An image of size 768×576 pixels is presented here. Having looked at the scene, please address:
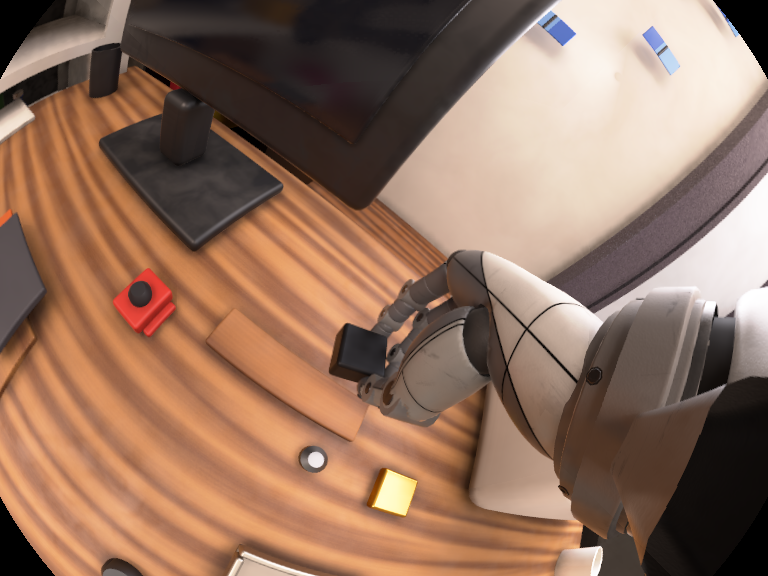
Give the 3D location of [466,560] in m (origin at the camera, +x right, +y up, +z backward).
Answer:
(0.115, -0.379, -0.211)

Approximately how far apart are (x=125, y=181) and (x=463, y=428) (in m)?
0.599

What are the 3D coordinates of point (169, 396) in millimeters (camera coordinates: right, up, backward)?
(-192, -97, -167)

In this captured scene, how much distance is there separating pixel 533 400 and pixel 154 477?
0.902 feet

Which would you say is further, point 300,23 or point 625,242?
point 625,242

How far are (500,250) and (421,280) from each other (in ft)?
3.179

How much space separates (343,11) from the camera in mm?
113

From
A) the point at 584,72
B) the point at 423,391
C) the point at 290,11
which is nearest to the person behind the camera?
the point at 423,391

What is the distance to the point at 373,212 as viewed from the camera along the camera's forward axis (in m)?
0.977

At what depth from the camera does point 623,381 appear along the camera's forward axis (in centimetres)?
3.0

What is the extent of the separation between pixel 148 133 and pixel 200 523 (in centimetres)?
50.4

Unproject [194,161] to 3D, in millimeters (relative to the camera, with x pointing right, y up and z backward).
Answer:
(-268, 179, -275)

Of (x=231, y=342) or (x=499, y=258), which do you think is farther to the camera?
(x=231, y=342)

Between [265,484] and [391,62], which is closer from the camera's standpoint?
[391,62]

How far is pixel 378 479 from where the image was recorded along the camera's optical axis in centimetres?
22.9

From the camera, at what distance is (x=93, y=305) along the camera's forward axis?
0.146m

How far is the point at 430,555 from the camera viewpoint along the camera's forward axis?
0.658 feet

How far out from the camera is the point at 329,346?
0.961 feet

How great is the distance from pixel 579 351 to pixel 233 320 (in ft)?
0.884

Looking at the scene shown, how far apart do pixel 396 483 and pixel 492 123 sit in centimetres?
96.4

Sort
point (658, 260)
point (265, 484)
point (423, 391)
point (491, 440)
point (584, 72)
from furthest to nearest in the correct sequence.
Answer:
point (658, 260)
point (584, 72)
point (491, 440)
point (265, 484)
point (423, 391)

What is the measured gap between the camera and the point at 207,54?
0.148 metres

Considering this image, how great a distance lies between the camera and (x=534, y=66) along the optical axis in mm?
524
